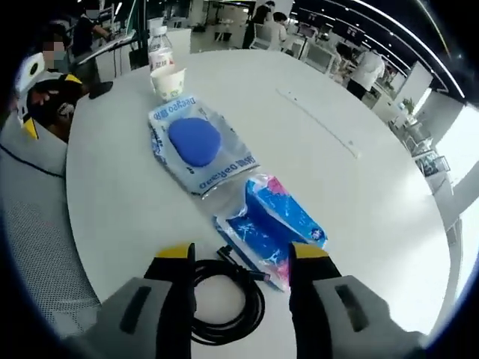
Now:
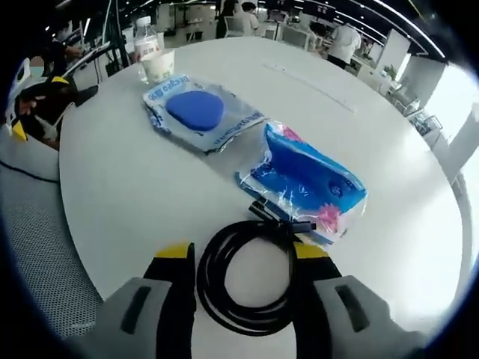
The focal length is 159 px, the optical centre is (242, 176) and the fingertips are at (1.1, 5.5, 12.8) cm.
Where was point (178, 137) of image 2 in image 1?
[171, 171]
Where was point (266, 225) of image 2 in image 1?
[229, 267]
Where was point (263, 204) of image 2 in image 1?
[229, 251]
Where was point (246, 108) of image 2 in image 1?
[241, 147]
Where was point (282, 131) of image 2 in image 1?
[267, 181]
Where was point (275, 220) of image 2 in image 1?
[236, 265]
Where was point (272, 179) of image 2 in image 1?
[243, 230]
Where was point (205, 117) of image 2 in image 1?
[200, 152]
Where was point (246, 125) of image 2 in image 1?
[233, 172]
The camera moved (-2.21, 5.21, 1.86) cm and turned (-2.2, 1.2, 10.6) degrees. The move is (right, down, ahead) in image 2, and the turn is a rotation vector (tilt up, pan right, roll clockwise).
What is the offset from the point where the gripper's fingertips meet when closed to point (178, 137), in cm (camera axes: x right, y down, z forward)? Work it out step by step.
Match in image 1: (171, 171)
Lens distortion: too large to triangulate
Estimated depth ≈ 18.7 cm
Right of the camera ≈ -8.1 cm
Down from the camera ≈ -5.1 cm
Offset = (right, down, depth) − fingertips = (-8.1, -5.1, 18.7) − (1.1, 5.5, 12.8) = (-9.2, -10.6, 5.9) cm
Between the fingers? no
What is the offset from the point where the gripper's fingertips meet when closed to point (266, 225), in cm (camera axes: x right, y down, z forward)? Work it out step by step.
Match in image 1: (229, 267)
Lens distortion: too large to triangulate
Estimated depth ≈ 13.6 cm
Right of the camera ≈ 2.1 cm
Down from the camera ≈ 4.4 cm
Offset = (right, down, depth) − fingertips = (2.1, 4.4, 13.6) − (1.1, 5.5, 12.8) = (1.0, -1.1, 0.8) cm
Between the fingers? maybe
